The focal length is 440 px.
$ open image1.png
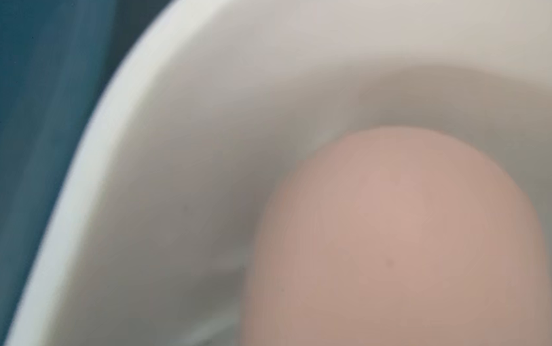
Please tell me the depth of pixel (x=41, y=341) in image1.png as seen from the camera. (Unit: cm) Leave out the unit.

6.8

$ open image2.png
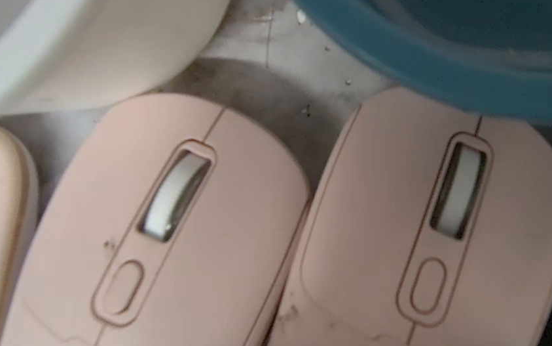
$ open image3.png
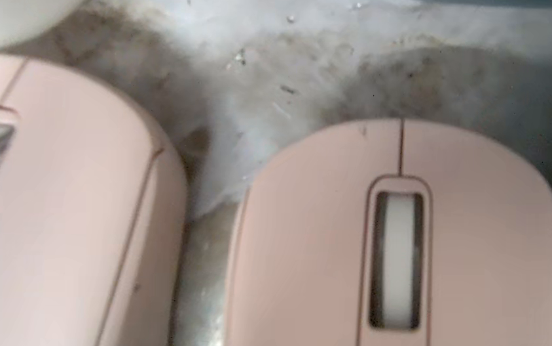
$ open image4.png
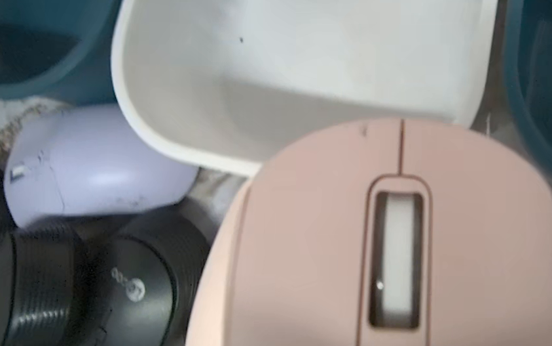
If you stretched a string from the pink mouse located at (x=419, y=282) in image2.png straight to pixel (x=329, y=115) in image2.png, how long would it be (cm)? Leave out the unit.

5.2

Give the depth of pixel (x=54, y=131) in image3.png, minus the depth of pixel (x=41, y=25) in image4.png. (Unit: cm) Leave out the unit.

-22.8

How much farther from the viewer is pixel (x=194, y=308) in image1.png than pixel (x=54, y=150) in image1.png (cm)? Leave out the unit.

2.5

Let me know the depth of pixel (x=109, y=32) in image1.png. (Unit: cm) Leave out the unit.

6.7

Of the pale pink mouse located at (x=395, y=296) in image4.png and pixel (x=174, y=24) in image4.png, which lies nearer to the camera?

pale pink mouse located at (x=395, y=296) in image4.png

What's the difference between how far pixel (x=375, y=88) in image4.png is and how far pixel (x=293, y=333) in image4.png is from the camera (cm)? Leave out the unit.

15.7

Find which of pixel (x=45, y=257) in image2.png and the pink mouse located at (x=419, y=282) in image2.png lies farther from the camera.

pixel (x=45, y=257) in image2.png

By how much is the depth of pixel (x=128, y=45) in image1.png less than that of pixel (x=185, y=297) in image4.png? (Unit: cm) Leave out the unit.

16.4

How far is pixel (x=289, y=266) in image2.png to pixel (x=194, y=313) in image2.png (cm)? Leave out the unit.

2.2

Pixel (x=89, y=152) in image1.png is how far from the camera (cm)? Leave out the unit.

6.7

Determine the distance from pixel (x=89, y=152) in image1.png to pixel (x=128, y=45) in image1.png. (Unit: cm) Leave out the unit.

1.5

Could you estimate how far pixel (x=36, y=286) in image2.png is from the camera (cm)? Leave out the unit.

11.3

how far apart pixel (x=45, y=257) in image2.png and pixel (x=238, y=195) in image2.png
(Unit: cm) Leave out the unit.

4.2

